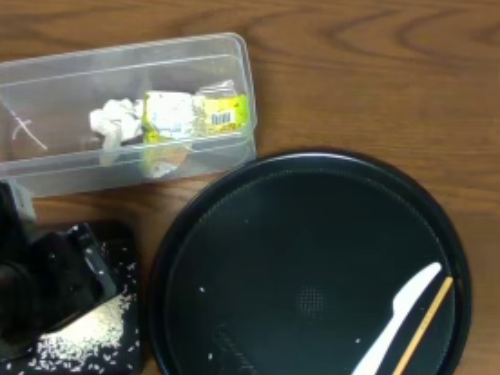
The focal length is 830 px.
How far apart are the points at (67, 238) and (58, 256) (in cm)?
1.6
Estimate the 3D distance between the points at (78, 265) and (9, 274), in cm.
6.1
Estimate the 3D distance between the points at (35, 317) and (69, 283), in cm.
3.8
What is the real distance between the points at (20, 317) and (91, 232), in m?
0.10
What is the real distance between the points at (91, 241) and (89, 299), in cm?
5.0
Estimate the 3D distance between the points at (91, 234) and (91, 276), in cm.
4.0
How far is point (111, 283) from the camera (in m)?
0.67
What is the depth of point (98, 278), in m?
0.67
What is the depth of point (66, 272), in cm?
65.4
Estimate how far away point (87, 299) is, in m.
0.65
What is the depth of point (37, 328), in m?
0.66
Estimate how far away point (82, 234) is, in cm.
67.9
